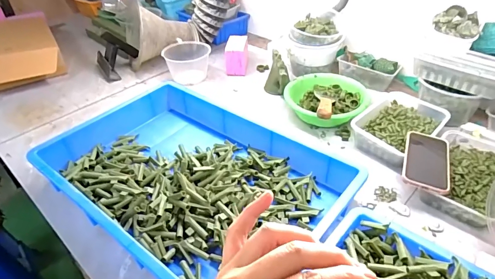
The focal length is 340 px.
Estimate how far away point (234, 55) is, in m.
1.038
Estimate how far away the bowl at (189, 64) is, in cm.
106.8
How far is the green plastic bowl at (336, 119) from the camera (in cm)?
87.1
